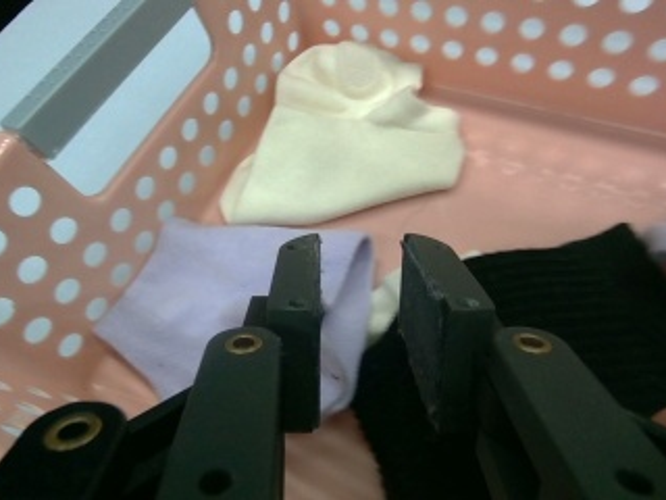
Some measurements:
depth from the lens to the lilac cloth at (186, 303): 16.2 centimetres
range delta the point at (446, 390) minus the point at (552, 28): -9.2 centimetres
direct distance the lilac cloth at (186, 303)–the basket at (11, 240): 5.7 centimetres
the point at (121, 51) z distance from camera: 14.3 centimetres
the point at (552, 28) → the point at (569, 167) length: 5.3 centimetres
